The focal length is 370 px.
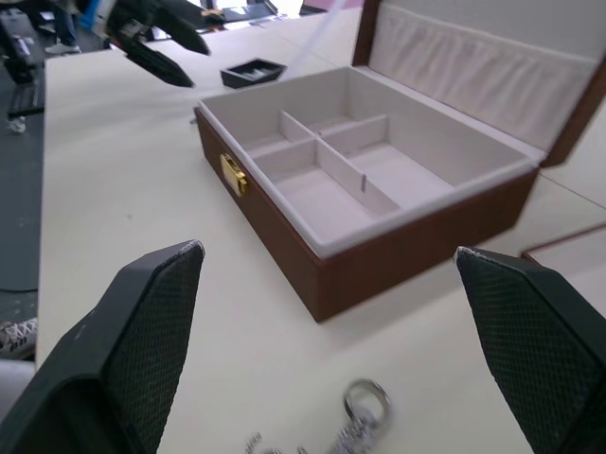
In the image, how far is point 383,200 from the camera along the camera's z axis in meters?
0.27

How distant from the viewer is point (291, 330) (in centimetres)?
21.5

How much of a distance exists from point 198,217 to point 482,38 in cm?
25.8

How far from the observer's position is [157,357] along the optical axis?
0.07m

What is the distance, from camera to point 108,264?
26.0cm

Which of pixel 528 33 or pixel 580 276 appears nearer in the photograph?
pixel 580 276

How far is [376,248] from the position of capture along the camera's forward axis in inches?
7.85

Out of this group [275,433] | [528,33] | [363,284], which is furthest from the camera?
[528,33]

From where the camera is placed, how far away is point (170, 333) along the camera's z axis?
0.253 feet

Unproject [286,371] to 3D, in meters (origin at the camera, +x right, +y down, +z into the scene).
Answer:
(-0.008, 0.077, 0.196)

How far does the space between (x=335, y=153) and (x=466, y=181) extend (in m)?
0.10

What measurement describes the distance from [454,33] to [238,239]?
0.24m

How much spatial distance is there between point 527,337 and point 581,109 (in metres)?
0.21

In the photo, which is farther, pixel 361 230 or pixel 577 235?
pixel 577 235

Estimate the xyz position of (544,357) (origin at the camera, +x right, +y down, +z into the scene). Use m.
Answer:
(0.045, 0.024, 0.068)

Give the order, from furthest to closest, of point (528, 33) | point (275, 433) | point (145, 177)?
point (145, 177), point (528, 33), point (275, 433)

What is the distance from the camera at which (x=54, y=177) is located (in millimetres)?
349

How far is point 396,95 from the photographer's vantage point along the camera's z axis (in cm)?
33.0

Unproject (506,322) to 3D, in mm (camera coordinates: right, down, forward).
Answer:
(44, 21, 80)

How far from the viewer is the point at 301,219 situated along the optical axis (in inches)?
7.90

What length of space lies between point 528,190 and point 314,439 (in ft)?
0.68

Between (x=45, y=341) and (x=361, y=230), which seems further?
(x=45, y=341)

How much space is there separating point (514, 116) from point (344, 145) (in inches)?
5.39
